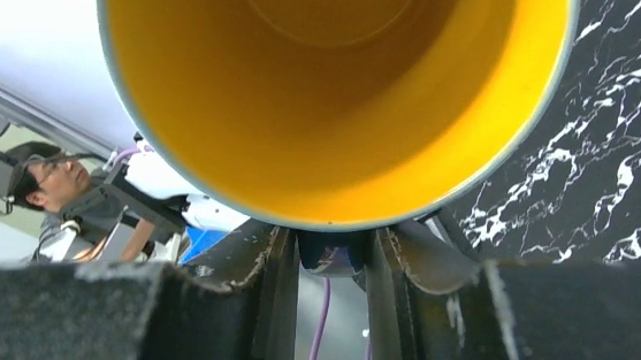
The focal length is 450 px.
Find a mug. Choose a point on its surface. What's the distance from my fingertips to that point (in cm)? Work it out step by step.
Where the fingertips would meet: pixel (332, 186), depth ≈ 14.9 cm
Mug: pixel (337, 25), depth ≈ 15.4 cm
Forward = object depth − fingertip depth = 15.4 − 14.9 = 0.5 cm
Right of the fingertips ≈ 0.2 cm
Down from the fingertips ≈ -5.4 cm
Total distance = √(forward² + right² + down²) = √(0.5² + 0.2² + (-5.4)²) = 5.4 cm
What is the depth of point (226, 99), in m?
0.11
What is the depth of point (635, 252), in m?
0.40
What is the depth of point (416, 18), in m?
0.14
